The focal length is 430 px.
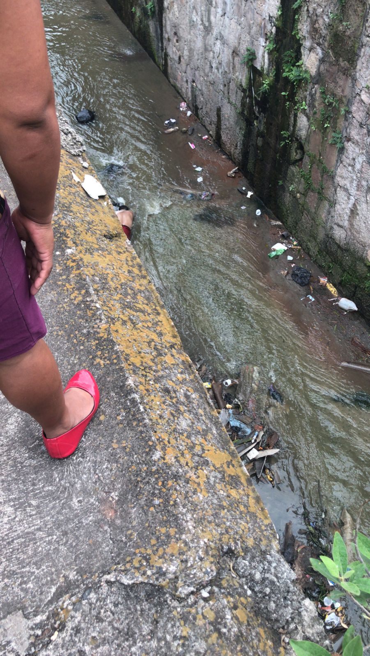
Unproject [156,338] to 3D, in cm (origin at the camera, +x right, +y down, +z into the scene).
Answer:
(-14, 5, 209)

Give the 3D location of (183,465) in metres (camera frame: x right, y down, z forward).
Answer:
(0.00, 0.51, 1.59)

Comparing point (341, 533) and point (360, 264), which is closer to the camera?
point (341, 533)

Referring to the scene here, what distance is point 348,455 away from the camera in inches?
104

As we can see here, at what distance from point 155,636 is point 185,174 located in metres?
4.22

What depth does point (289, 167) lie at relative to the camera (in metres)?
3.65

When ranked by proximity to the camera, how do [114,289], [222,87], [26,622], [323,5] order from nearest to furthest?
[26,622]
[114,289]
[323,5]
[222,87]

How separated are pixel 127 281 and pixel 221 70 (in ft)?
10.3

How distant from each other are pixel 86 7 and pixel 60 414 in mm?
8070

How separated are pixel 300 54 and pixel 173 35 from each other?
2797 mm

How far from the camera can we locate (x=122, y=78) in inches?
228

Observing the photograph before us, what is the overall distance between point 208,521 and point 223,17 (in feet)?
14.5

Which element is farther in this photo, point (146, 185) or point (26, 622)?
point (146, 185)

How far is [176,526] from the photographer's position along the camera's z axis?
4.71 feet

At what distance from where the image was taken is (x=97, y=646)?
1217mm

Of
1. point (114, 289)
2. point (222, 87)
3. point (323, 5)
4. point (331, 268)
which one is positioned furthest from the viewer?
point (222, 87)

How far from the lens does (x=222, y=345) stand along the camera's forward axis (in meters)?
3.18

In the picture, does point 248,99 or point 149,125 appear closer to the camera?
point 248,99

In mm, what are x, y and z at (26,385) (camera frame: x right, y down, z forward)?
(-476, 173, 1285)

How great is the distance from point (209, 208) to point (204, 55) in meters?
1.77

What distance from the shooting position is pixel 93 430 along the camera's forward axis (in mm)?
1699

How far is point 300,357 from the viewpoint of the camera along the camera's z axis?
313 centimetres

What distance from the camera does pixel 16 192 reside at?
1093 millimetres
